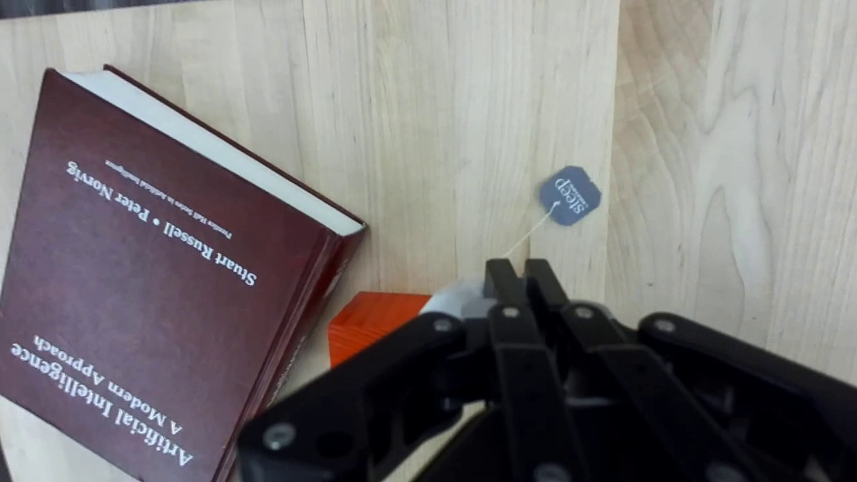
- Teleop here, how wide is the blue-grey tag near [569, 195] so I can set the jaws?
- 3cm
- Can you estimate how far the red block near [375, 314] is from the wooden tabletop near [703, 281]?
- 18cm
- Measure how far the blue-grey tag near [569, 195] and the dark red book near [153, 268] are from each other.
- 25cm
